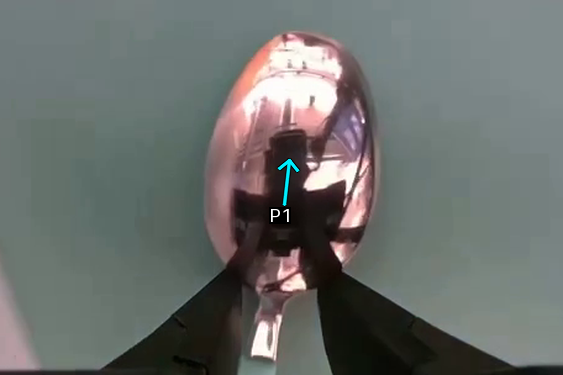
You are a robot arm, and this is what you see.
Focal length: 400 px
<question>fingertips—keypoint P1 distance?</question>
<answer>4.0 cm</answer>
